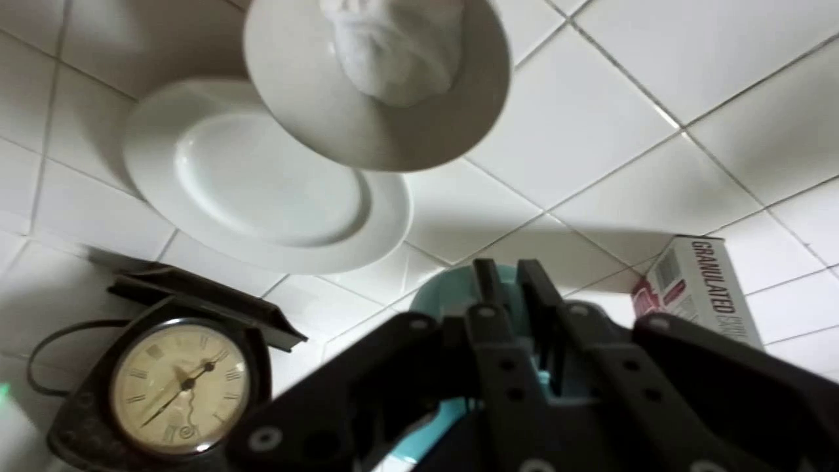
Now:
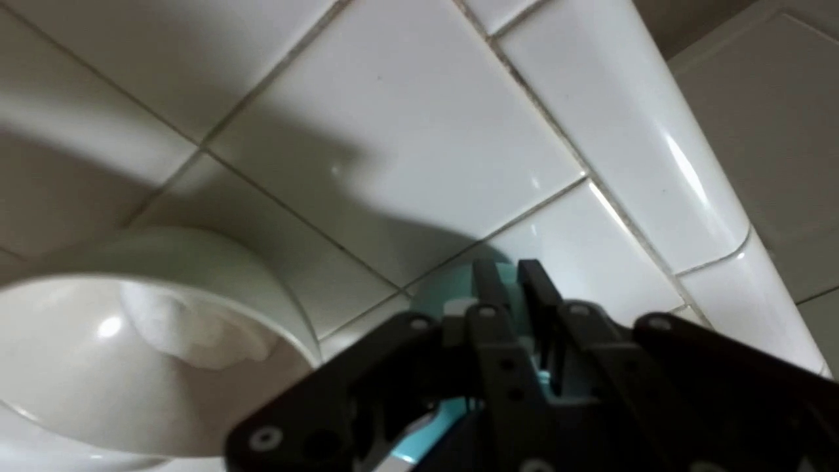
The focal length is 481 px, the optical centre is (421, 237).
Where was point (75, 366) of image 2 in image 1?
[313, 93]
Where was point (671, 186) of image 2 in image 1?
out of view
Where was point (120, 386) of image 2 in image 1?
[343, 117]
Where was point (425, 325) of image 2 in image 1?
on the gripper
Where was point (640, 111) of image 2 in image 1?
out of view
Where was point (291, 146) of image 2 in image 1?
out of view
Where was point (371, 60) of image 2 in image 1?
out of view
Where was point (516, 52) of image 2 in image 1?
out of view
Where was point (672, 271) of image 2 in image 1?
out of view
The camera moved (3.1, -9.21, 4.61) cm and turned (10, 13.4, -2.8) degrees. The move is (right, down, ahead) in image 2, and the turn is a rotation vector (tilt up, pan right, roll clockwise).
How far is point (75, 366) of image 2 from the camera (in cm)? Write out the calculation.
Same point in image 1: (313, 93)
Lens distortion: small
With the camera's turn undone = (313, 93) rotated by (-10, -13.4, 2.8) degrees = (198, 165)
Disparity in y = 165 - 366 = -201 px
Pixels from centre = 165 - 237 = -72 px
Depth = (focal length * move down - pixels from centre * move ahead) / disparity = (481 * (-9.21) - (-72) * 4.61) / (-201) = (-4430.01 - (-331.92)) / (-201) = -4098.09 / (-201) = 20.4 cm
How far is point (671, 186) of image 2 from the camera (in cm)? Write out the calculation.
Same point in image 1: out of view, so can't triangulate
Depth by eye ≈ 19.6 cm
